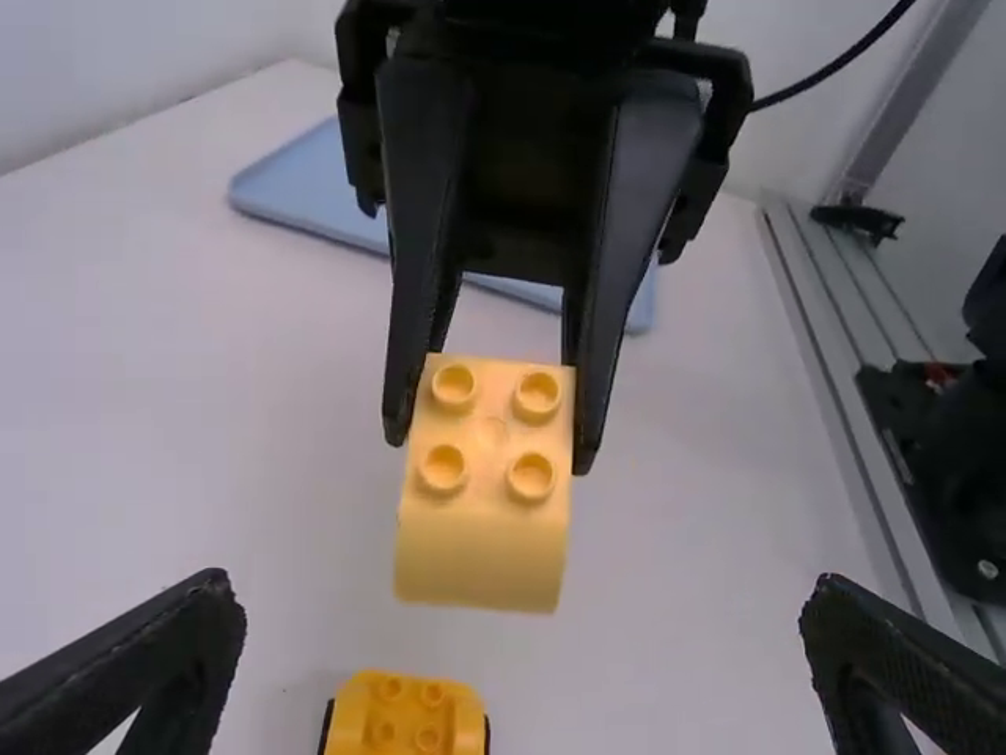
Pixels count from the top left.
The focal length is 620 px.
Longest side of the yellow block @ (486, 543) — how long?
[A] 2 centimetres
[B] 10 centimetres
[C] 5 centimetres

C

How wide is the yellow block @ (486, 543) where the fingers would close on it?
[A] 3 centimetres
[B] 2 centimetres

A

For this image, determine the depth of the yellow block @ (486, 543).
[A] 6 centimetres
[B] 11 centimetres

B

